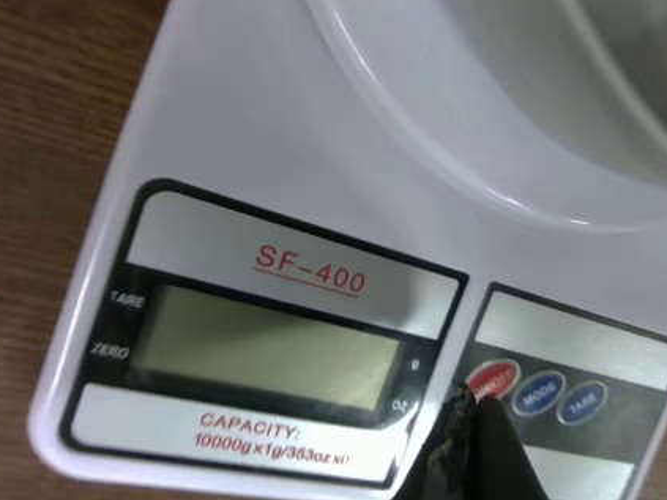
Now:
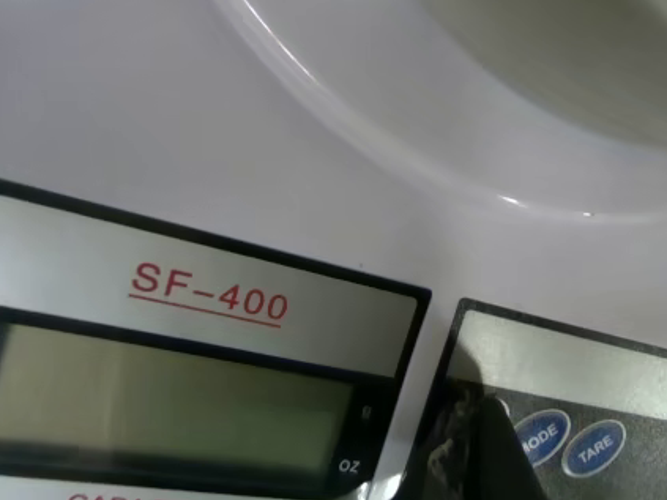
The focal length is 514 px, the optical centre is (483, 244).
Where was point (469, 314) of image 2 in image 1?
[495, 294]
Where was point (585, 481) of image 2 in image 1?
[573, 428]
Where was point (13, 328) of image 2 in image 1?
[170, 288]
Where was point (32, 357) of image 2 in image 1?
[181, 310]
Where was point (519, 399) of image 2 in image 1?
[528, 361]
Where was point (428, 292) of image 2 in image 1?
[466, 276]
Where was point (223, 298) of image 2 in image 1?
[319, 274]
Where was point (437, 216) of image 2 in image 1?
[476, 218]
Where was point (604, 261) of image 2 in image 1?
[598, 257]
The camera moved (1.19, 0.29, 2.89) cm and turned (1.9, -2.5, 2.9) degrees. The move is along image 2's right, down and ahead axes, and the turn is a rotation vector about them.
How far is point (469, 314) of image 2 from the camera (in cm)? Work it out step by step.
Same point in image 1: (495, 294)
Lens distortion: small
Without the rotation = (495, 294) rotated by (-1.9, 2.5, -2.9) degrees = (521, 310)
Shift in x = 521 - 469 = 52 px
Pixels from centre = 521 - 483 = 38 px
Depth = (focal length · move right - pixels from centre · move ahead) / shift = (514 · 1.19 - 38 · 2.89) / 52 = (611.66 - 109.82) / 52 = 501.84 / 52 = 9.7 cm
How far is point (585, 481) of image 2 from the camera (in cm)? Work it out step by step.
Same point in image 1: (573, 428)
Lens distortion: small
Without the rotation = (573, 428) rotated by (-1.9, 2.5, -2.9) degrees = (607, 444)
Shift in y = 444 - 481 = -37 px
Pixels from centre = 444 - 244 = 200 px
Depth = (focal length · move down - pixels from centre · move ahead) / shift = (514 · 0.29 - 200 · 2.89) / (-37) = (149.06 - 578) / (-37) = -428.94 / (-37) = 11.6 cm
